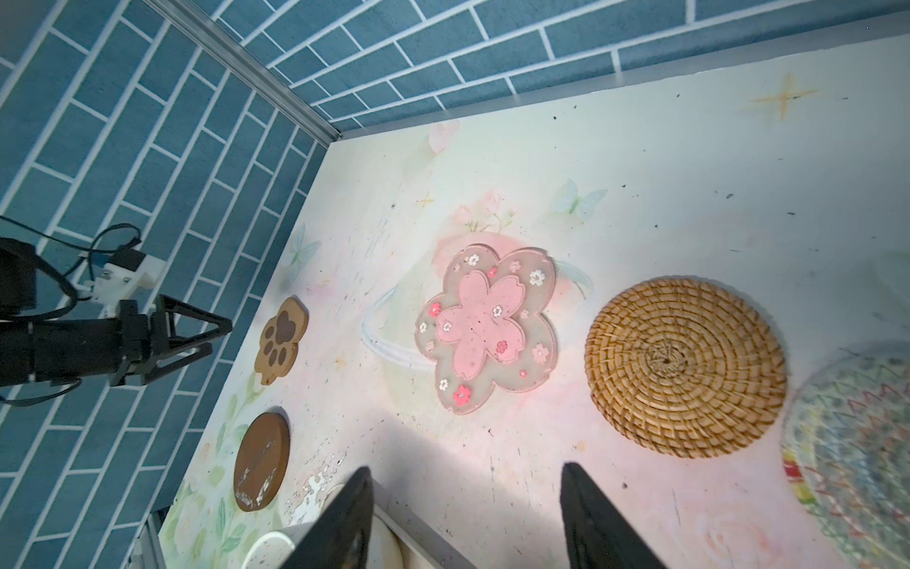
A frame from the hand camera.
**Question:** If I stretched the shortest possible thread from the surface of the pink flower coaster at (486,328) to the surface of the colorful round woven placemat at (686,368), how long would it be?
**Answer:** 0.025 m

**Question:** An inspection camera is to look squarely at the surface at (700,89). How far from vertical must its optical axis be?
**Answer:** 0°

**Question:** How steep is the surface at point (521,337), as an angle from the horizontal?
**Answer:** 1°

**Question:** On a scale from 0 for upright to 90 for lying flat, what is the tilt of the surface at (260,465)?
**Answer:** 89°

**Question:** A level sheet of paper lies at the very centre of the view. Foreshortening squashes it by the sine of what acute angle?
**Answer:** 49°

